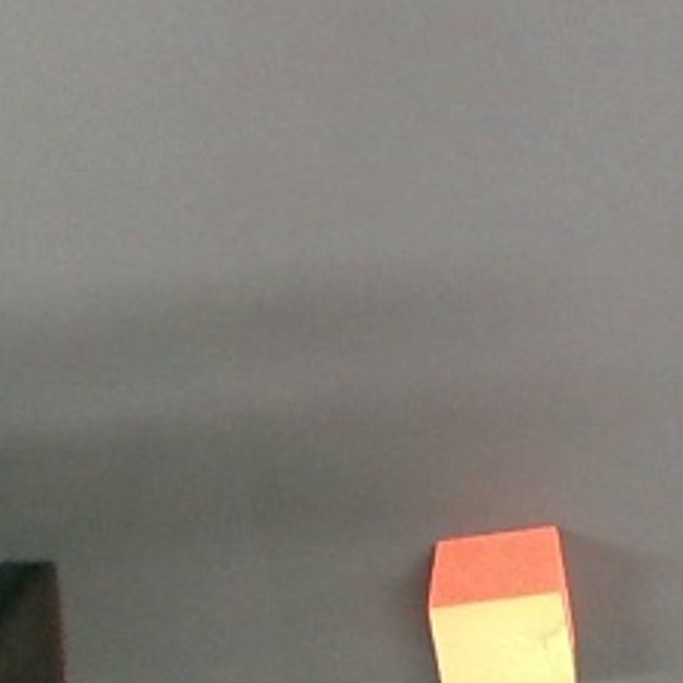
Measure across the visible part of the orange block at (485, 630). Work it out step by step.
Actual size ≈ 6.3 cm
Opposite edges: (432, 638), (570, 619)
Apparent size = sqrt((570 - 432)^2 + (638 - 619)^2) = 139 px
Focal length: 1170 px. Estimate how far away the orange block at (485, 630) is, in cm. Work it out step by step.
Depth = focal length * actual size / apparent size = 1170 * 6.3 / 139 = 53.0 cm
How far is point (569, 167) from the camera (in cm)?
53.3
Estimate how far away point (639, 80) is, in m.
0.524
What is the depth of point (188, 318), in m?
0.556
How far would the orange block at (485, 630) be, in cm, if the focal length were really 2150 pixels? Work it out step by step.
Depth = focal length * actual size / apparent size = 2150 * 6.3 / 139 = 97.4 cm
